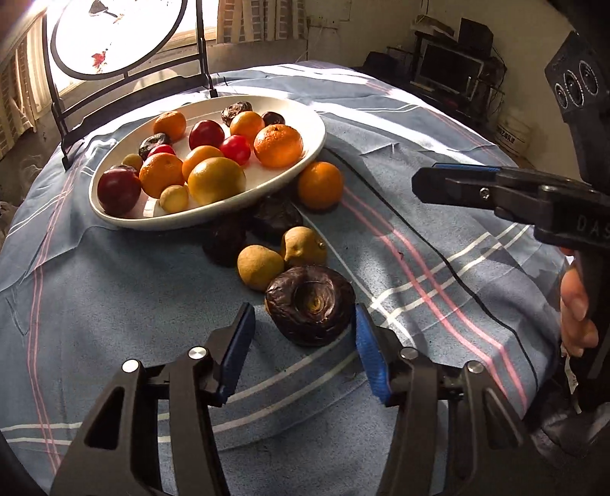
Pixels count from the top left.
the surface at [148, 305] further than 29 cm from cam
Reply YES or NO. NO
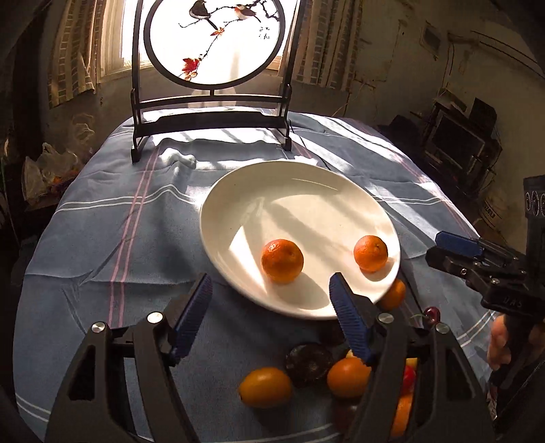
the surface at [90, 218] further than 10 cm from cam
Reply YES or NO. YES
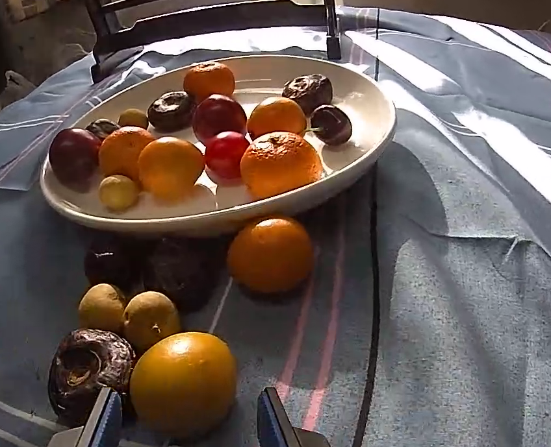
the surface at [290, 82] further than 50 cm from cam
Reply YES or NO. NO
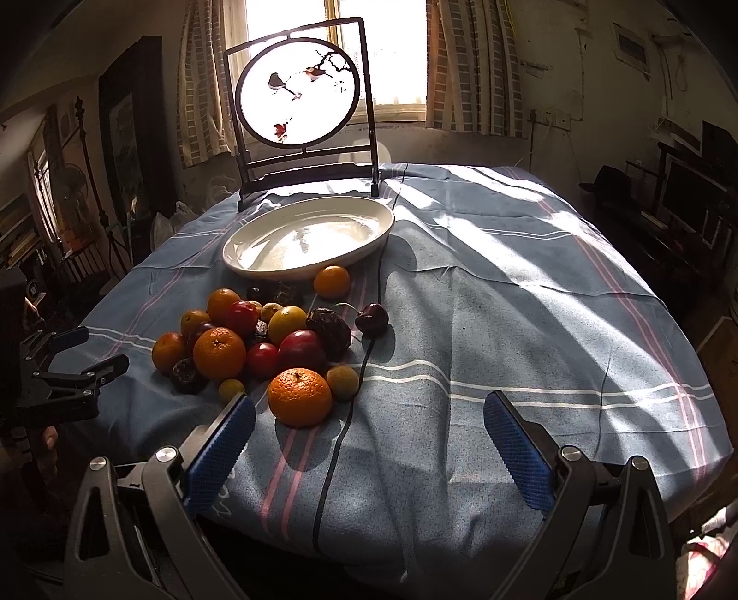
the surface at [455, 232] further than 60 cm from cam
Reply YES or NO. NO
